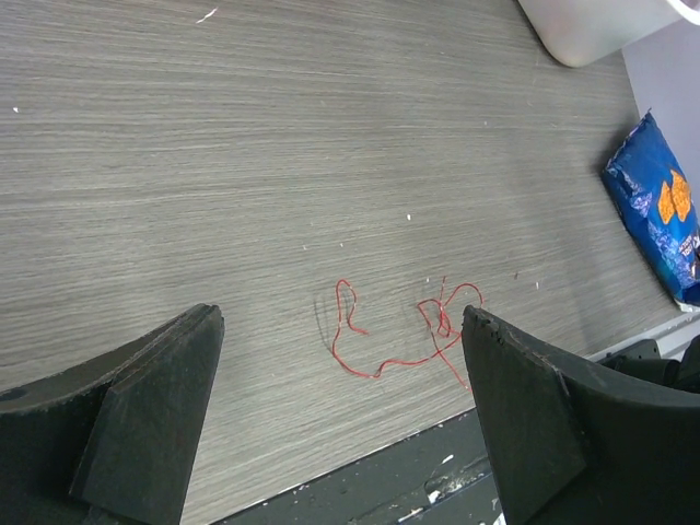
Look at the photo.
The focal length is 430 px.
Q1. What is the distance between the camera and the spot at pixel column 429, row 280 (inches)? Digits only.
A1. 16.0

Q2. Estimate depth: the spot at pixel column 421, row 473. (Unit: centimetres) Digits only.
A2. 36.4

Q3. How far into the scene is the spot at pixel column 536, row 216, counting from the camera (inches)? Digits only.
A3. 19.8

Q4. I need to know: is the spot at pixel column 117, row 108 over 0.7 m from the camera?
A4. no

